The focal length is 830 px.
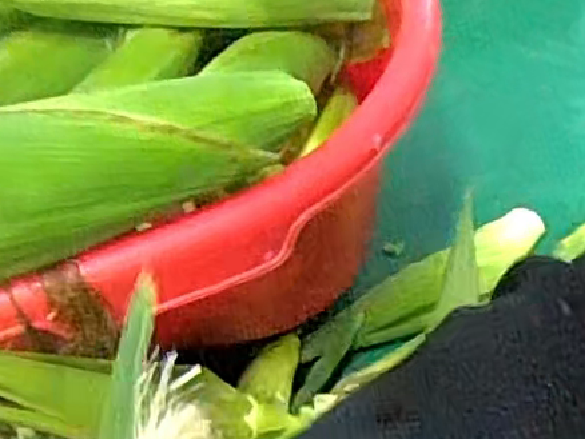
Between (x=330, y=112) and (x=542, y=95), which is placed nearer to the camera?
(x=330, y=112)

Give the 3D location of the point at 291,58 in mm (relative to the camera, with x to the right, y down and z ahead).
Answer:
(0, -91, 464)

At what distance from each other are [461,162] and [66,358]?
0.471 m

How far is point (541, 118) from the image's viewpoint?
766 mm

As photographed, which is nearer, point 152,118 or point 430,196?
point 152,118

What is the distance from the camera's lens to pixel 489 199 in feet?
2.407

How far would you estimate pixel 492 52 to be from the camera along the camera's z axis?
765 millimetres

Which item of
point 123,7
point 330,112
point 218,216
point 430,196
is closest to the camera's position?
point 218,216

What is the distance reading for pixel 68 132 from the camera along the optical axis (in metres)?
0.304

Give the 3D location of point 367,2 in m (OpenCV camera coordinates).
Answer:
(0.041, -0.117, 0.443)

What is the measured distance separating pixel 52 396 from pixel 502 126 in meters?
0.530

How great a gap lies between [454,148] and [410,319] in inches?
9.35

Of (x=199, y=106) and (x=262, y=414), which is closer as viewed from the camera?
(x=199, y=106)

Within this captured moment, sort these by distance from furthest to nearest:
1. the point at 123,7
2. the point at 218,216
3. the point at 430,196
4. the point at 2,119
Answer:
the point at 430,196, the point at 123,7, the point at 218,216, the point at 2,119

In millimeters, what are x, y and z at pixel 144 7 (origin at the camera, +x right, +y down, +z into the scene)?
(-77, -110, 427)

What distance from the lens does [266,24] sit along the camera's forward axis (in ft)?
1.462

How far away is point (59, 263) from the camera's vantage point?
0.324 meters

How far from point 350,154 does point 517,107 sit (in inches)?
17.43

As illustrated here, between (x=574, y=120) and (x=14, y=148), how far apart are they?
1.950 ft

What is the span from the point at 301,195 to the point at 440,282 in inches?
9.03

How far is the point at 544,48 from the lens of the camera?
0.787 metres

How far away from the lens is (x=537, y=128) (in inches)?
29.91

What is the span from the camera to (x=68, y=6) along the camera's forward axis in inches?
16.79
